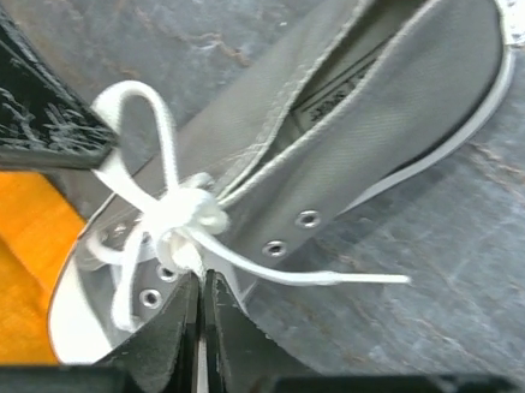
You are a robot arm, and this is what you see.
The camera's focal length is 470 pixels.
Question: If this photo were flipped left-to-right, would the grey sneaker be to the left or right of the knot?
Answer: left

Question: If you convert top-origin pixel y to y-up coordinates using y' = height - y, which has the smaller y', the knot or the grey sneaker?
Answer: the knot

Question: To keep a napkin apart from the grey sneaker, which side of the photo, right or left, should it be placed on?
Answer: left

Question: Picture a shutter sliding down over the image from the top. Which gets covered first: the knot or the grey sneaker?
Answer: the grey sneaker

